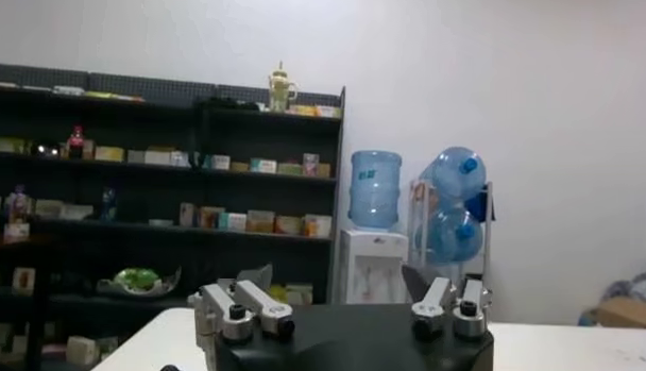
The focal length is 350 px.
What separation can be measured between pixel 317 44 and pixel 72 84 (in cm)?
142.0

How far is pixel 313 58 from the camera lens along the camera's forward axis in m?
2.092

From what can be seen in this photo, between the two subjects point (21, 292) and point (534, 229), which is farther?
point (534, 229)

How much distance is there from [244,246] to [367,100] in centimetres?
111.1

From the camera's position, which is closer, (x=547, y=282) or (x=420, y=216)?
(x=420, y=216)

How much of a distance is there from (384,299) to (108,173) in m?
1.659

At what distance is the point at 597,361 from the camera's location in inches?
22.32

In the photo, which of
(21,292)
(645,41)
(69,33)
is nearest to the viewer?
(21,292)

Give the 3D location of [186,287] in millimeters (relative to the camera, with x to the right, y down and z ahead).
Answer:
(-759, 566, 1929)

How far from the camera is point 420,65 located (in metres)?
2.131

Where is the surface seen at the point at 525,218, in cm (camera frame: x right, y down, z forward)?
(124.5, 20.3, 214.3)

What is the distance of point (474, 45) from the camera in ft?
7.084

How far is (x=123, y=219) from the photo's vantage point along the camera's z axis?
197.3 centimetres

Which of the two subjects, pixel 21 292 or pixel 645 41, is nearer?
pixel 21 292

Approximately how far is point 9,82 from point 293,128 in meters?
1.617

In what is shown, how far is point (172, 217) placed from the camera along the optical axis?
78.54 inches

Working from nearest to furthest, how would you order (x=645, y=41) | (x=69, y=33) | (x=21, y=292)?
(x=21, y=292) → (x=69, y=33) → (x=645, y=41)

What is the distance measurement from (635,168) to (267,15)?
2481 mm

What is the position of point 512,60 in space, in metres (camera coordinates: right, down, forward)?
(1.175, -0.776, 2.173)

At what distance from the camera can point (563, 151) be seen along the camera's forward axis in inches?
85.73

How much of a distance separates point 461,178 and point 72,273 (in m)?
2.028

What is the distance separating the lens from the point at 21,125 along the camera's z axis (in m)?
1.958

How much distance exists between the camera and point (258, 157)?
203.6 centimetres
